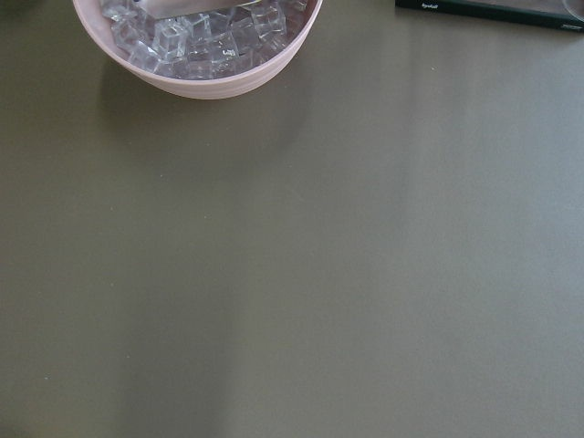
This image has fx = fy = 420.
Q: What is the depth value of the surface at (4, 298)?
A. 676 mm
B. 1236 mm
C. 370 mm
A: C
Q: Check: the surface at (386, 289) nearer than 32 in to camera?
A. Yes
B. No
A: A
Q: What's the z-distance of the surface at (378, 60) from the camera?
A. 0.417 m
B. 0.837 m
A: A
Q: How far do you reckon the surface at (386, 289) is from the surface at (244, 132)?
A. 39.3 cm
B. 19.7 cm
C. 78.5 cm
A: B
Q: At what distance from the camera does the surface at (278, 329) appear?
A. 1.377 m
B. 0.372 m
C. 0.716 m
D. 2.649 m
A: B
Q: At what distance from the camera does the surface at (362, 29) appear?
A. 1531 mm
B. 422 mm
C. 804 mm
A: B
